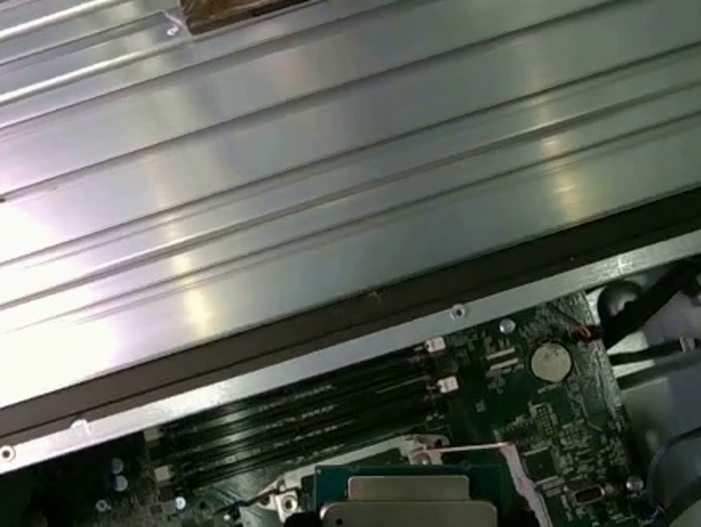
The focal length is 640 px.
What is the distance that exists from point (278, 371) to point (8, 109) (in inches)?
11.96

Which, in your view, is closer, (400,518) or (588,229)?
(400,518)

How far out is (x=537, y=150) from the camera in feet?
1.206

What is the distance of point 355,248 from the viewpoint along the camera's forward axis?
36.7 cm

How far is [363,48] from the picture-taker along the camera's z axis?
378 mm

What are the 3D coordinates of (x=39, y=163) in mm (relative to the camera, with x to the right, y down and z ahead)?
(-187, -60, 381)

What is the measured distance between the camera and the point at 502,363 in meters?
0.326

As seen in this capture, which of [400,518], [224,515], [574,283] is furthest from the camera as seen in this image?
[224,515]

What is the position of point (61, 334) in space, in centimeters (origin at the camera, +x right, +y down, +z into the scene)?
(-16.9, 4.2, 37.0)

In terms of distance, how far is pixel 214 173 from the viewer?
374mm

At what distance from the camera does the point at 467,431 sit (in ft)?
1.057

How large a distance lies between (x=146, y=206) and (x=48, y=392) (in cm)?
20.3

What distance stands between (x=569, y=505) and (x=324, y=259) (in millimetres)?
184

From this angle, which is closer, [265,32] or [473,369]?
[473,369]

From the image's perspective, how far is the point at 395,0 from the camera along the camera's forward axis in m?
0.381

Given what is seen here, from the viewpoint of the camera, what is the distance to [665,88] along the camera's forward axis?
0.368 meters

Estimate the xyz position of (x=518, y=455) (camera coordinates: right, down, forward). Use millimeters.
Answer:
(85, 98, 319)

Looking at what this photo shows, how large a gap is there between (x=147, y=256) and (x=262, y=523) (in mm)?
163

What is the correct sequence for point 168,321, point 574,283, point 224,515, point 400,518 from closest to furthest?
point 400,518 → point 574,283 → point 224,515 → point 168,321

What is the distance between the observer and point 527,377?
324mm

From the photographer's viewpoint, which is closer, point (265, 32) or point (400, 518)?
point (400, 518)

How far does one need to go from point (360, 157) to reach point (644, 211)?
212mm

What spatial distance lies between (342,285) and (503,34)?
177 mm
